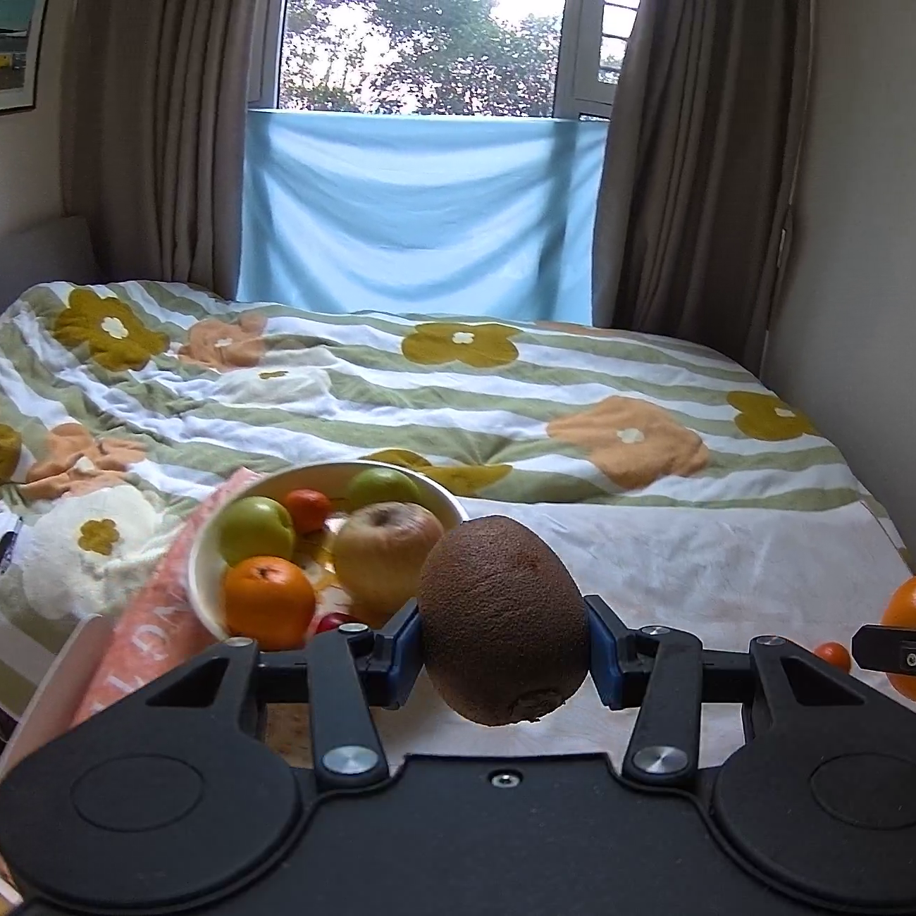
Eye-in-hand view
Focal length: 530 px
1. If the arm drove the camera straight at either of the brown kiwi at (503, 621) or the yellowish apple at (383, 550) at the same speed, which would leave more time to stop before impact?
The yellowish apple.
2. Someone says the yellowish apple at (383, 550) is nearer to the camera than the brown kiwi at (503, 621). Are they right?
No.
